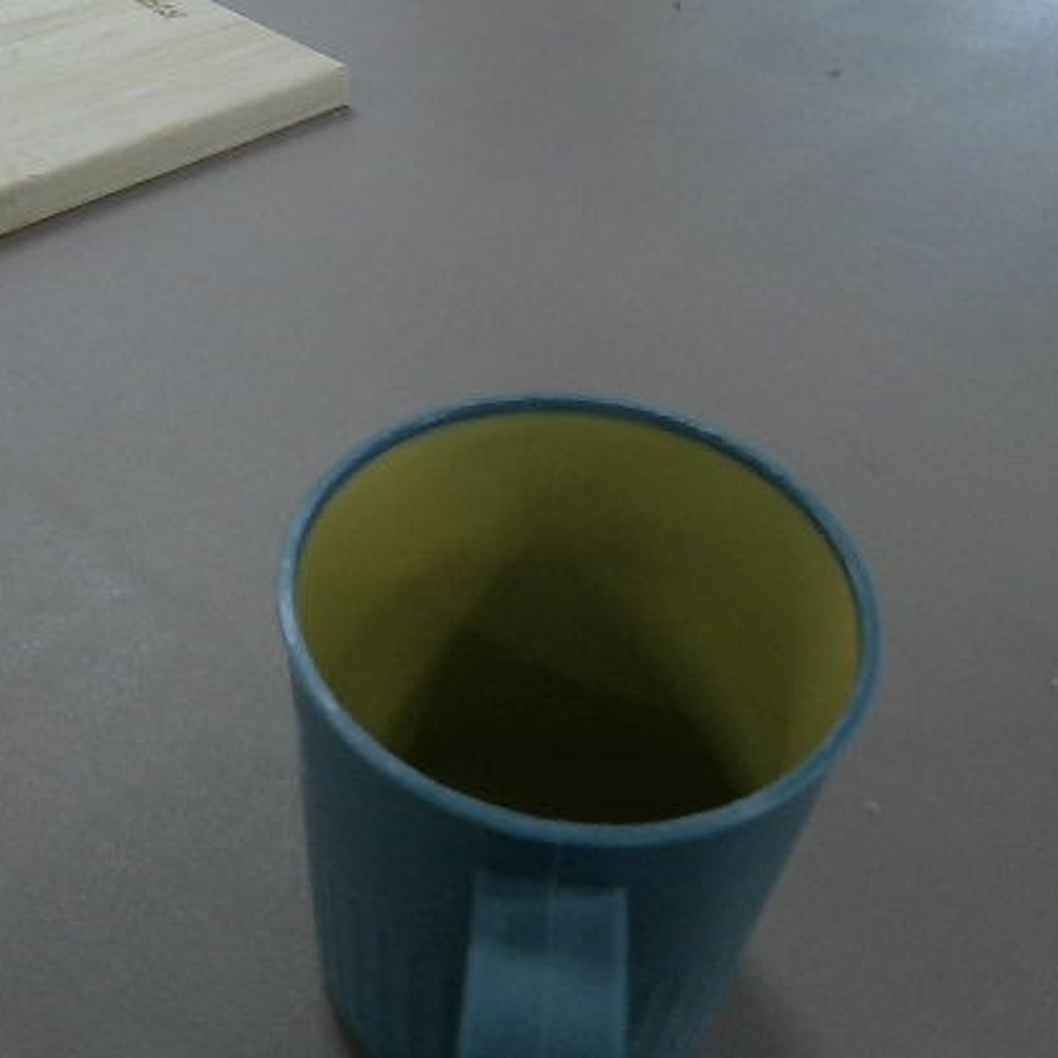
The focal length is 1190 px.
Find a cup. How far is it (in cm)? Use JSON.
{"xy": [581, 633], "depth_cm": 22.2}
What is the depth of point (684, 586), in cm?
20.4
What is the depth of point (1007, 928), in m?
0.230
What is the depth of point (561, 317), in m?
0.383
